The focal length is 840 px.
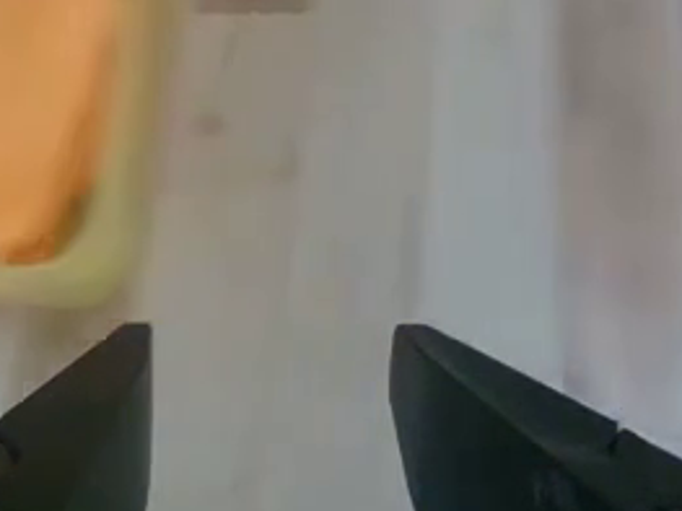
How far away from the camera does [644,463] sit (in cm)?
7.4

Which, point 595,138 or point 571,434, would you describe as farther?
point 595,138

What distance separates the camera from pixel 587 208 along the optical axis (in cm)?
29.3

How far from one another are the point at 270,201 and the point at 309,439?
3.25 inches

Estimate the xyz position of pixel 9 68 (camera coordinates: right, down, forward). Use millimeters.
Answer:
(-114, -64, 274)

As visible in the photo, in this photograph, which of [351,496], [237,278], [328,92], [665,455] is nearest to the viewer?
[665,455]

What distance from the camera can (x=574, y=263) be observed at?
28.7 cm

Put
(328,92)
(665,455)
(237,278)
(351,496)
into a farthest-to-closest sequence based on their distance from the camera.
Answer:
1. (328,92)
2. (237,278)
3. (351,496)
4. (665,455)

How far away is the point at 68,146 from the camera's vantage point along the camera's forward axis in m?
0.263

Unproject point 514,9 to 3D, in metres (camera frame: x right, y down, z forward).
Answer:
(0.062, -0.091, 0.319)

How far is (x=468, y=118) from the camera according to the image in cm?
30.5

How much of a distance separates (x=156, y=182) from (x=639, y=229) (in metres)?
0.162

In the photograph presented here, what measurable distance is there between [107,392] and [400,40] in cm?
25.7

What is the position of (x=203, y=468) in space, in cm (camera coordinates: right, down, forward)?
(-4.4, 6.7, 26.6)

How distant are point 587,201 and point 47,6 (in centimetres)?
19.6

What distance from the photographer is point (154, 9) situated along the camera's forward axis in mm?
322

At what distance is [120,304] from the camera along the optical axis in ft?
0.930

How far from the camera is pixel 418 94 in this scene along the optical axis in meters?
0.308

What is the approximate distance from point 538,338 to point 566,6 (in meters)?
0.125

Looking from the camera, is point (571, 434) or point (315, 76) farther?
point (315, 76)

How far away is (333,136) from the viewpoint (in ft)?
0.996

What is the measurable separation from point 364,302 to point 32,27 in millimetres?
149

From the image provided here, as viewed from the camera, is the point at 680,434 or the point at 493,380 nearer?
the point at 493,380
